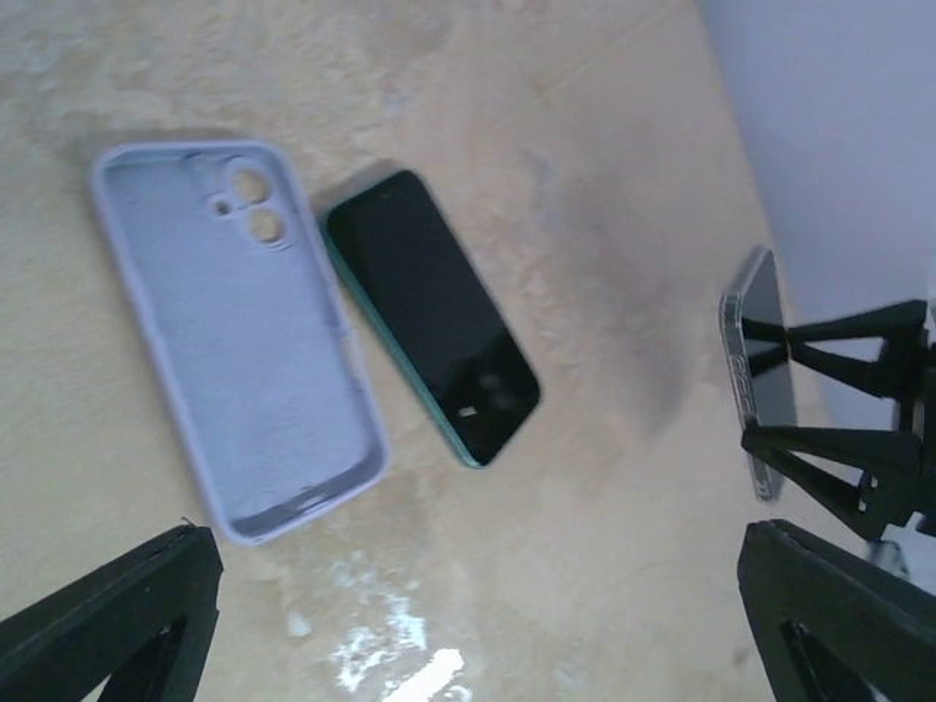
Sideways and up-down adjustment to point the claw at the phone case at (223, 259), in millimetres? Answer in a sentence. -> It needs 100 mm to the left and 8 mm up.
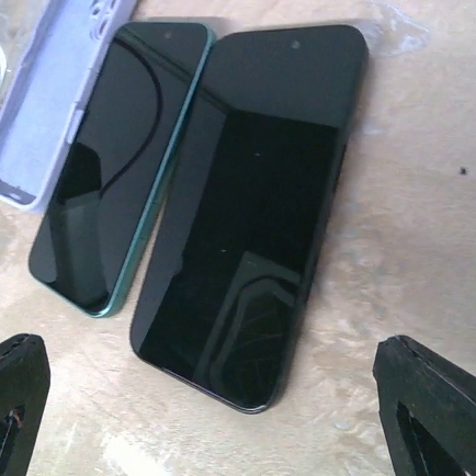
Sideways and up-down adjustment to point the claw at the phone case at (92, 1), in millimetres? Answer in a sentence. -> It needs 76 mm to the left and 72 mm up.
